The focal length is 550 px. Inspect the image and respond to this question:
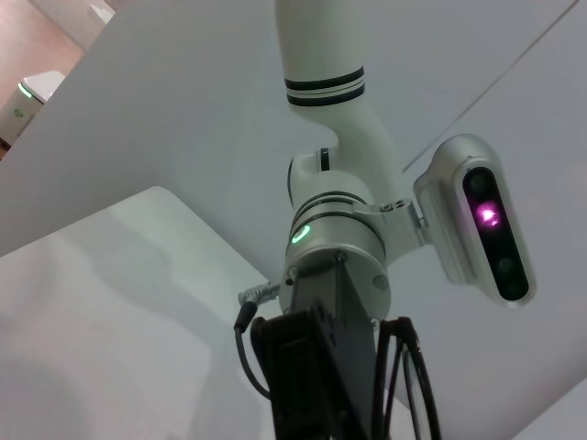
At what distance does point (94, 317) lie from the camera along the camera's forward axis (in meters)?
0.413

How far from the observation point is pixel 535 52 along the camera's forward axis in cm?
60.7

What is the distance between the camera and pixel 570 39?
0.602 metres

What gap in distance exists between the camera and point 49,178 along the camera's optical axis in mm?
685

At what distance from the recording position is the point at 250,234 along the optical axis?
69.1cm

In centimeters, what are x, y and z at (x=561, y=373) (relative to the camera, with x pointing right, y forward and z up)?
(33.6, 71.9, -19.5)

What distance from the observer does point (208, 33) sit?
2.060 feet

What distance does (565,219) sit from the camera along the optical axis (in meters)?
0.658

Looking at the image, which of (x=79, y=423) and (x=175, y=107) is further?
(x=175, y=107)

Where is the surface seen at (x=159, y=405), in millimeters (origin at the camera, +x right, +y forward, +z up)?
(-100, 398, -131)

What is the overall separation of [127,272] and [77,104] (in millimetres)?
272

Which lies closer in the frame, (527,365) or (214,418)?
(214,418)

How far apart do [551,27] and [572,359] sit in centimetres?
40.9

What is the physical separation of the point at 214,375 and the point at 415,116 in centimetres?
36.2

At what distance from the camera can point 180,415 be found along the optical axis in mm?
406

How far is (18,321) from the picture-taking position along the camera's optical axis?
35.7 cm

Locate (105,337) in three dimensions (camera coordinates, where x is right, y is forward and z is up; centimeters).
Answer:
(-14.1, 40.6, -8.5)

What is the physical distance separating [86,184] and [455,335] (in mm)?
499

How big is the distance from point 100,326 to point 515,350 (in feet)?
1.737

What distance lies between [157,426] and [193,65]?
41.0 centimetres

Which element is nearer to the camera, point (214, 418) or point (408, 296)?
point (214, 418)
